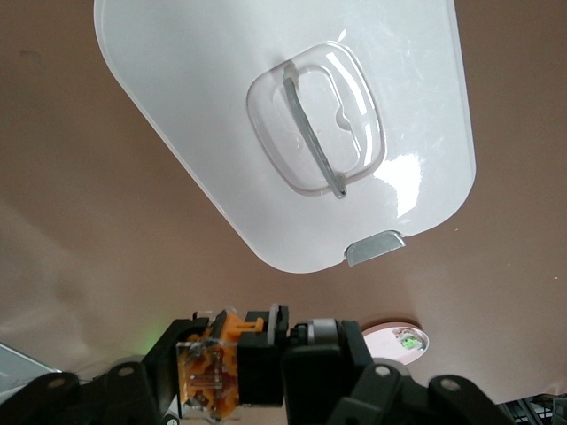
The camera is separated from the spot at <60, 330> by 69 cm.
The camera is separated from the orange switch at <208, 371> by 13 cm.
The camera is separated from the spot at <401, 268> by 64 cm.
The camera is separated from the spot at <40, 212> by 50 cm.
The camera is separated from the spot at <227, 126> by 28 cm.
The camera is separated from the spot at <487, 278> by 68 cm.
